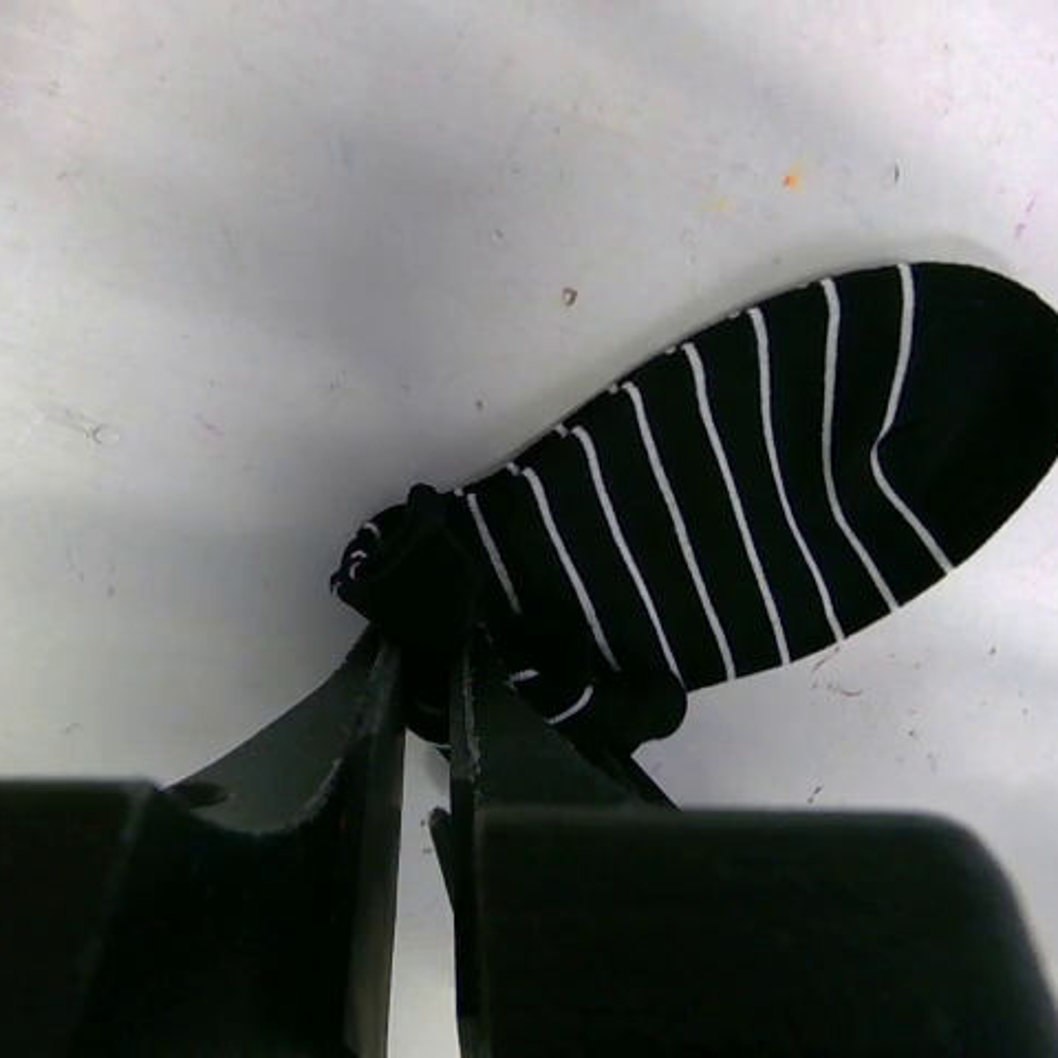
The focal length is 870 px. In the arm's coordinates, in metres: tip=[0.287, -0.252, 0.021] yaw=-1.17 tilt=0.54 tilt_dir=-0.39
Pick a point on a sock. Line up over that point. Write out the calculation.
Sock: pixel (792, 472)
Where the gripper would land: (410, 599)
Offset right in the picture ≈ 0.076 m
Offset up in the picture ≈ 0.016 m
Picture right, in the arm's axes = (cos(yaw), sin(yaw)) = (cos(-1.17), sin(-1.17)) = (0.390, -0.921)
Picture up, in the arm's axes = (-sin(yaw), cos(yaw)) = (0.921, 0.390)
Move = offset right * picture right + offset up * picture up = 0.076 * (0.390, -0.921) + 0.016 * (0.921, 0.390) = (0.044, -0.064) m
Target = tip + move = (0.287, -0.252) + (0.044, -0.064) = (0.331, -0.316) m
Distance to move = sqrt(0.044^2 + (-0.064)^2) = 0.078 m
Lined up already (within 0.02 m)? 0.078 >= 0.02, so no
